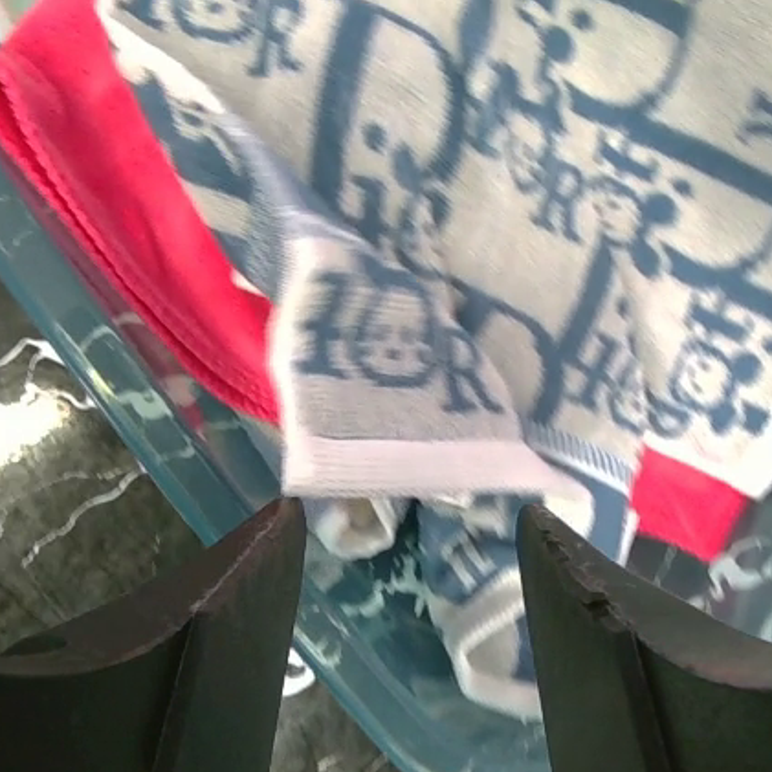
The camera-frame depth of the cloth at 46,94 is 7.1 in.
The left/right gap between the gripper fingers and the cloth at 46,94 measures 3.7 in to the left.
